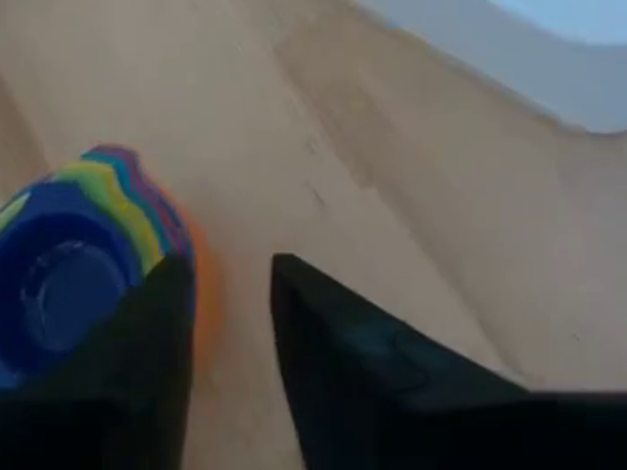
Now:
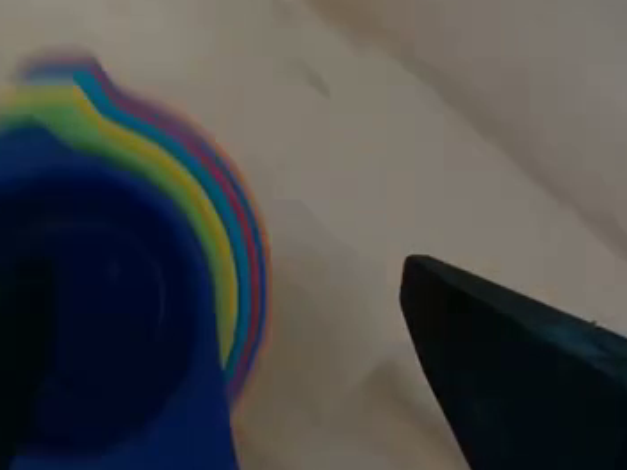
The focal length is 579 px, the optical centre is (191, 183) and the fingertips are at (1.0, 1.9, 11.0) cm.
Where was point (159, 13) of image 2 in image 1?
[221, 129]
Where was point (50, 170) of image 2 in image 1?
[75, 214]
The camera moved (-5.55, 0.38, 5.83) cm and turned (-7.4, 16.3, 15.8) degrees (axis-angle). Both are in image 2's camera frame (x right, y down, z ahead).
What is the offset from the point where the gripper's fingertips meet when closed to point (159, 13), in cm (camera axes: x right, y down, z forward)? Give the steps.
In image 1: (221, 129)
Lens distortion: small
Without the rotation = (221, 129) rotated by (7.4, -16.3, -15.8) degrees = (27, 67)
Shift in x = 27 − 159 = -132 px
Pixels from centre = 27 − 191 = -164 px
Depth = (focal length × move right − pixels from centre × move ahead) / shift = (579 × (-5.55) − (-164) × 5.83) / (-132) = (-3213.45 − (-956.12)) / (-132) = -2257.33 / (-132) = 17.1 cm
Right of the camera = (x − centre x) × depth / focal length = (159 − 191) × 17.1 / 579 = -0.9 cm
Down from the camera = (y − centre y) × depth / focal length = (13 − 183) × 17.1 / 579 = -5.0 cm
Offset = (right, down, depth) − fingertips = (-0.9, -5.0, 17.1) − (1.0, 1.9, 11.0) = (-1.9, -6.9, 6.1) cm
Is that point where the fingertips would close? no
